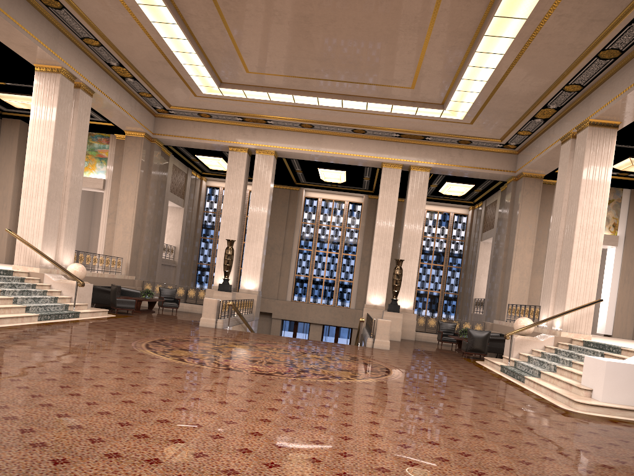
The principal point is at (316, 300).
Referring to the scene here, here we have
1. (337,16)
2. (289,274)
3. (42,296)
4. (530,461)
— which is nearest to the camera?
(530,461)

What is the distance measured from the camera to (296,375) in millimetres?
8678

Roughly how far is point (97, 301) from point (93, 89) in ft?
20.5

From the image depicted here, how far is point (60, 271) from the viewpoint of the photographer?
15357 mm

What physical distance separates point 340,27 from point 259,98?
5.60 metres

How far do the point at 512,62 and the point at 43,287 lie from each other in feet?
42.2

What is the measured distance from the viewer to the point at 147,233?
21.0 meters

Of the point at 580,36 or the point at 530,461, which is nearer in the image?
the point at 530,461

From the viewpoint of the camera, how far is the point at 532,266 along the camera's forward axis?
65.1 ft

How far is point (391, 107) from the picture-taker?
17.0 meters

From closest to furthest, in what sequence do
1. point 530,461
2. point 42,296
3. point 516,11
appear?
point 530,461, point 516,11, point 42,296

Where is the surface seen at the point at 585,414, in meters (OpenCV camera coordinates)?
(4.08, 1.72, 8.28)

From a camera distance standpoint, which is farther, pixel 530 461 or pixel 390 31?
pixel 390 31

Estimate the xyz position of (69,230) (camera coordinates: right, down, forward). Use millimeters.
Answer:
(-7078, -1991, 15570)

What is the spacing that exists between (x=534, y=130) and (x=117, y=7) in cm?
1248

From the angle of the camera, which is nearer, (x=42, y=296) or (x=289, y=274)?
(x=42, y=296)

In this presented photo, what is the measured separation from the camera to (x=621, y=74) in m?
12.1

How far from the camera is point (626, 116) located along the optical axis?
12959 millimetres

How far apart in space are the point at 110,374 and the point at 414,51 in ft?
35.0

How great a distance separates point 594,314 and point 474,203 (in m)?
7.42

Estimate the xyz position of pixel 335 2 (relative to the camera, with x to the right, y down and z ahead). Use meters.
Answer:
(0.40, -6.27, 11.49)

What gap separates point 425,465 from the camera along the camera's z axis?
4682 millimetres

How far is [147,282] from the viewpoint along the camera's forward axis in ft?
71.9
